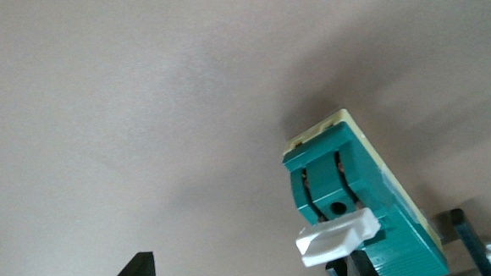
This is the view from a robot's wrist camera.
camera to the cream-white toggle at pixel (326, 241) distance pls The camera is 153 millimetres from the cream-white toggle at pixel (326, 241).
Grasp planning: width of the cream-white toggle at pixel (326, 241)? 18 millimetres wide.
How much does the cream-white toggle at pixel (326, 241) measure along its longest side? Estimated 41 millimetres.
